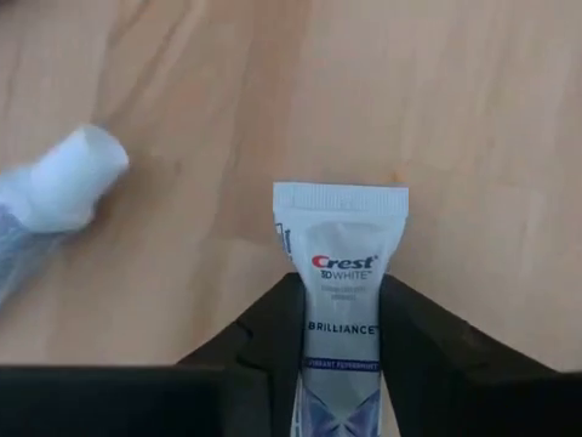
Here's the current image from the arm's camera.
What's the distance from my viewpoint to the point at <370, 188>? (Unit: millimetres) Approximately 97 mm
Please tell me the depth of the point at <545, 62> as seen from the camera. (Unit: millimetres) Approximately 110 mm
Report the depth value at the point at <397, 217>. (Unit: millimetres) Approximately 95 mm
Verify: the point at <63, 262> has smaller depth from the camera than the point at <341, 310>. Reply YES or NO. NO
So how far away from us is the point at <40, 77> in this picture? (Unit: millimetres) Approximately 131 mm
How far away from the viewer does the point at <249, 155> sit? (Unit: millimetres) Approximately 121 mm
